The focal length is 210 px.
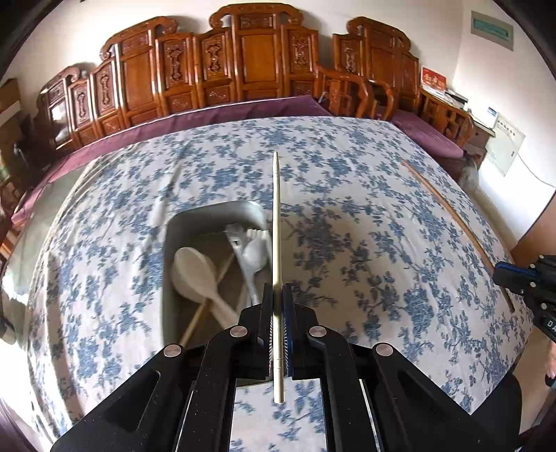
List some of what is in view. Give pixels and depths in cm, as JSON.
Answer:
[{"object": "white rice paddle", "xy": [196, 275], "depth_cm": 22.0}, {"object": "pale chopstick", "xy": [276, 223], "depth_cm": 15.1}, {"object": "floral-clothed table", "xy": [365, 264], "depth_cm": 27.2}, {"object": "plastic spoon", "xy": [255, 252], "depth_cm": 25.7}]

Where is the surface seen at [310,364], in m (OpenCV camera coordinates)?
(0.012, 0.046, 0.067)

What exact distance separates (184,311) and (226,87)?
1178 millimetres

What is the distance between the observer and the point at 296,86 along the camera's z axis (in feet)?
3.298

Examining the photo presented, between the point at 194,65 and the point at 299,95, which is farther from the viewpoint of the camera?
the point at 299,95

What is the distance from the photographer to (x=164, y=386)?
0.153 ft

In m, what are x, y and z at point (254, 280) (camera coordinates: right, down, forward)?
(-0.027, 0.051, 0.250)

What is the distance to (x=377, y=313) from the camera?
9.02 inches

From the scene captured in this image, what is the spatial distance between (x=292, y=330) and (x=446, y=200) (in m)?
0.486

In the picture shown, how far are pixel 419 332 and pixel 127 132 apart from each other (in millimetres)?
1384

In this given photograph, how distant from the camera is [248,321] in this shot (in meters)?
0.090

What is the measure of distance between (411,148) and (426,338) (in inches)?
21.39

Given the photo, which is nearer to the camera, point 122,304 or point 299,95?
point 122,304

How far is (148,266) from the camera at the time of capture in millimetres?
263

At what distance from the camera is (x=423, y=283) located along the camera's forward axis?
0.823 feet

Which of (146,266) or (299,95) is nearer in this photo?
(146,266)

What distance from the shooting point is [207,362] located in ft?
0.202

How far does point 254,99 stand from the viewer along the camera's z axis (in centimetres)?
102.4
